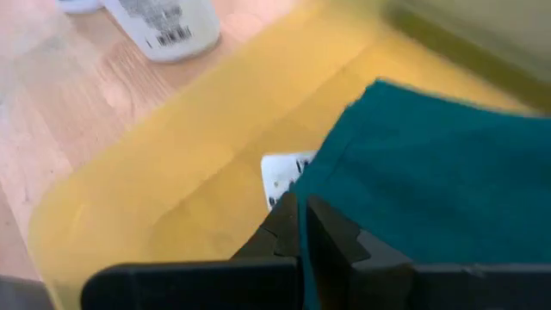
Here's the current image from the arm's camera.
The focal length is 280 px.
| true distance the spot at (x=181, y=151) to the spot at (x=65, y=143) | 9.7 cm |
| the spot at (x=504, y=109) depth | 17.6 cm |
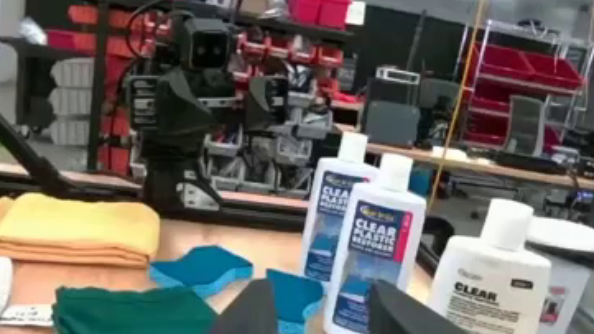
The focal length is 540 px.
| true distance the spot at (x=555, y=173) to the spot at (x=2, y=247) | 254.7 cm |
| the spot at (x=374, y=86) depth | 256.1 cm |
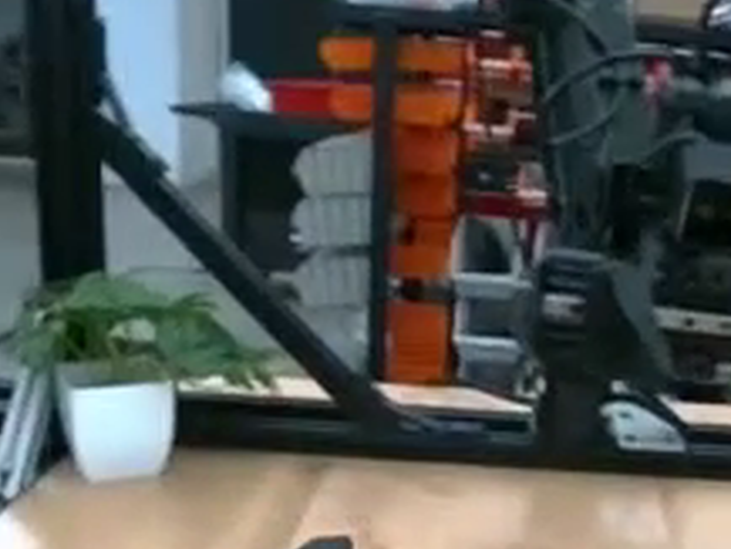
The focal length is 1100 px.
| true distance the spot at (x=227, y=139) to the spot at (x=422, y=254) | 200.7 cm |
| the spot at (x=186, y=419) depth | 82.5 cm |
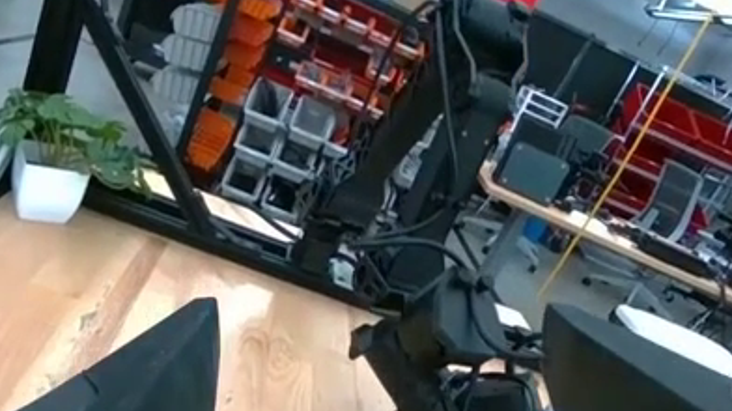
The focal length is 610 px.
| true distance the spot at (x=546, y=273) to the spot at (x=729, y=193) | 205.2 cm |
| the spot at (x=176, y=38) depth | 287.6 cm |
